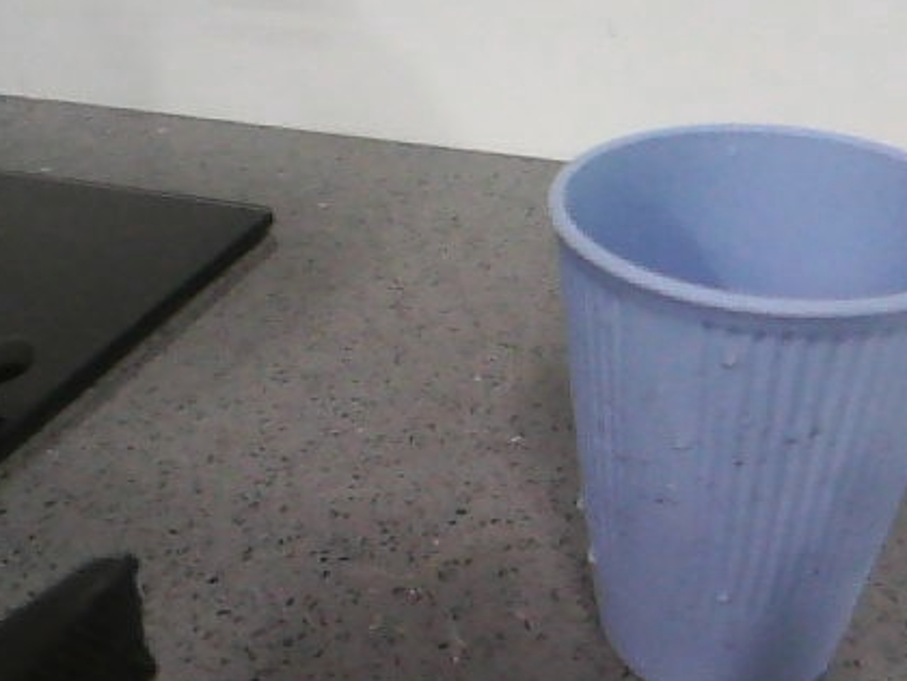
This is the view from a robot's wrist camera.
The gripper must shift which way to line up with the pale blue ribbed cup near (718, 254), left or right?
right
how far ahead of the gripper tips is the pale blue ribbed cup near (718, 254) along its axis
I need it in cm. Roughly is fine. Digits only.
13
